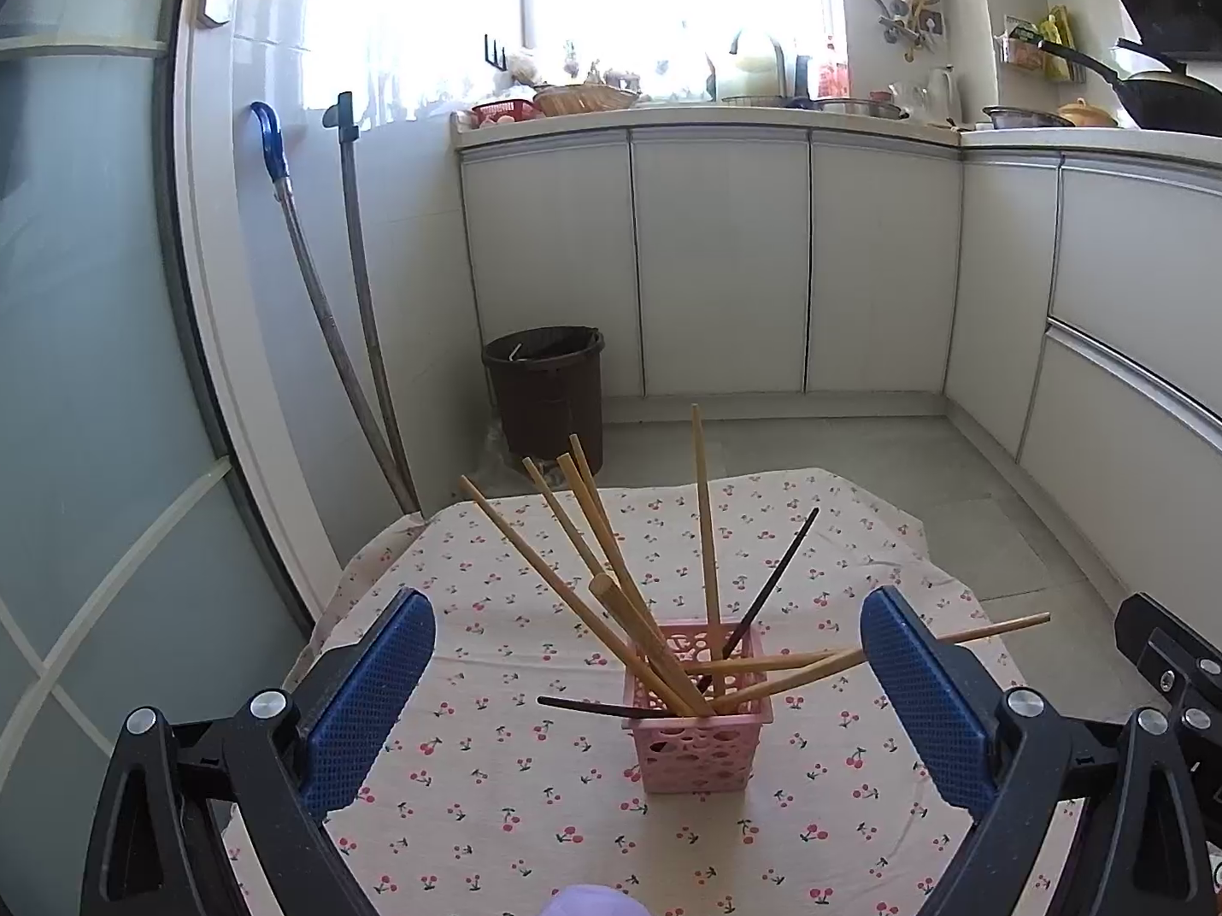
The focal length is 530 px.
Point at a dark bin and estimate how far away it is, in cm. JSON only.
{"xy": [543, 373], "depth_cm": 97.7}
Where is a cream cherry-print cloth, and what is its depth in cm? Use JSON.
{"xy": [780, 886], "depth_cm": 22.0}
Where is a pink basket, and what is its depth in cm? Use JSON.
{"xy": [685, 755], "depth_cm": 25.8}
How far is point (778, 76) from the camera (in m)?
1.23
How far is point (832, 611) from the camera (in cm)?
41.3
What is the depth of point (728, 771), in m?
0.27
